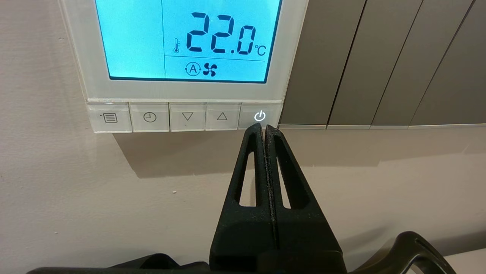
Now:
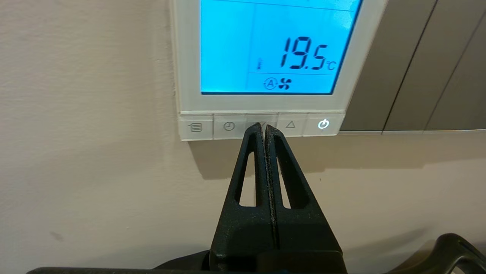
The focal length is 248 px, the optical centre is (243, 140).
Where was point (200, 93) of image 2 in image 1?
[109, 77]
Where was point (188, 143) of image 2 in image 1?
[113, 136]
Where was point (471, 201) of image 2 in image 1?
[427, 199]
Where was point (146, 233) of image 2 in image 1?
[80, 238]
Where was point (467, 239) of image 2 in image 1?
[424, 237]
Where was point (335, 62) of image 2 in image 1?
[265, 46]
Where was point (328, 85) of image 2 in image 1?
[261, 72]
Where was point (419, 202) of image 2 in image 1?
[377, 201]
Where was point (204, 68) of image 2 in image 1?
[109, 48]
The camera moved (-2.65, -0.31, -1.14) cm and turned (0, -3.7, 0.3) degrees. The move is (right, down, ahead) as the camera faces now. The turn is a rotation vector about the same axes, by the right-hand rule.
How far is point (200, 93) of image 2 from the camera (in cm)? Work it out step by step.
In image 1: (109, 77)
Lens distortion: small
With the camera's turn undone = (109, 77) rotated by (0, 3.7, -0.3) degrees = (129, 80)
Shift in x = 129 - 200 = -71 px
Pixels from centre = 129 - 243 = -114 px
Depth = (focal length * move right - pixels from centre * move ahead) / shift = (248 * (-2.65) - (-114) * (-1.14)) / (-71) = (-657.2 - 129.96) / (-71) = -787.16 / (-71) = 11.1 cm
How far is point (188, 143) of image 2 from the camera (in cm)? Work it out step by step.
In image 1: (113, 136)
Lens distortion: small
With the camera's turn undone = (113, 136) rotated by (0, 3.7, -0.3) degrees = (133, 137)
Shift in x = 133 - 188 = -55 px
Pixels from centre = 133 - 243 = -110 px
Depth = (focal length * move right - pixels from centre * move ahead) / shift = (248 * (-2.65) - (-110) * (-1.14)) / (-55) = (-657.2 - 125.4) / (-55) = -782.6 / (-55) = 14.2 cm
